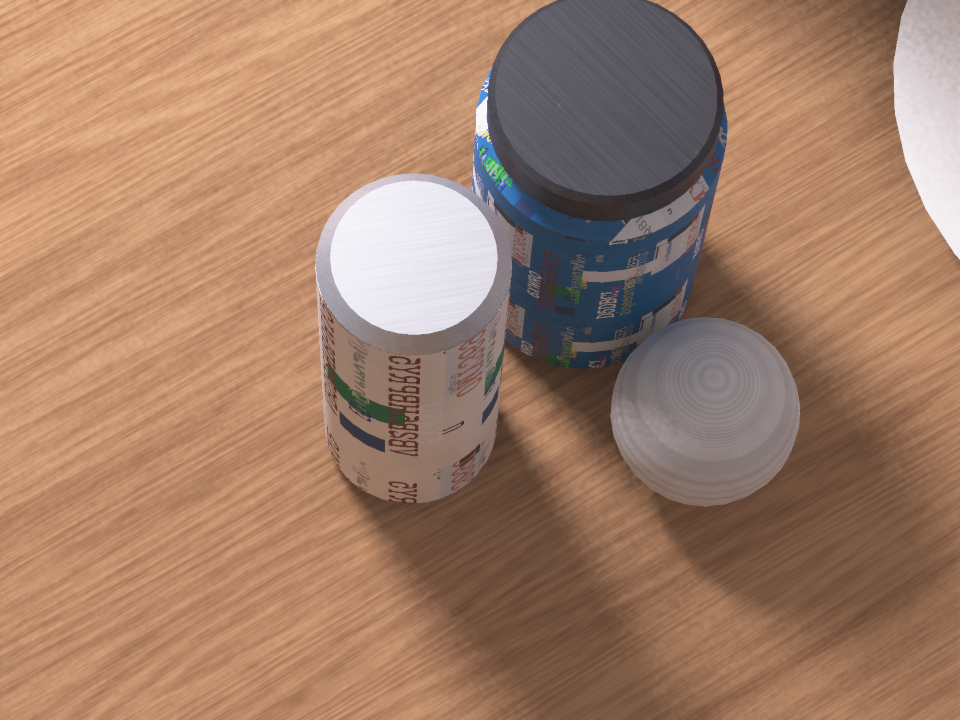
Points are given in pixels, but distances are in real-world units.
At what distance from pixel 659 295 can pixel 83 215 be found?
0.190 meters

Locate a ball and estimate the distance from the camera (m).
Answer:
(705, 411), 0.899 m

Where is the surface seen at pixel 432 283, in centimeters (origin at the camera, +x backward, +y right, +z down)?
(-82.6, -1.3, -2.0)

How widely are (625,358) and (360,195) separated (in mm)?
149

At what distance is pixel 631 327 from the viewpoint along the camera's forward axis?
930 mm

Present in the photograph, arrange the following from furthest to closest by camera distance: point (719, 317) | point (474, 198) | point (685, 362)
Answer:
point (719, 317), point (685, 362), point (474, 198)

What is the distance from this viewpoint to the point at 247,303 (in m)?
0.966

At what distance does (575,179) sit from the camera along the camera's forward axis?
84.7cm

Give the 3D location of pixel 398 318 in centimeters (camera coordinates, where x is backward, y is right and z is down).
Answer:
(-82.2, -2.2, -1.1)

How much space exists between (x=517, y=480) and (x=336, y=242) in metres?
0.146

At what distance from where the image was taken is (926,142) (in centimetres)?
97.8

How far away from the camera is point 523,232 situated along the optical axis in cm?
87.6

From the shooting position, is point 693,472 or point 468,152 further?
point 468,152

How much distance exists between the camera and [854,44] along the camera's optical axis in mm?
1005

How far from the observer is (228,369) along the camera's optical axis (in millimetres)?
958

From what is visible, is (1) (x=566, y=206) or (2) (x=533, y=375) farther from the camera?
(2) (x=533, y=375)

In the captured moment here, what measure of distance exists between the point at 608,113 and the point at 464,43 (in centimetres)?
15.6

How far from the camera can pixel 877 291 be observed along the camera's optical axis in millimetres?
974
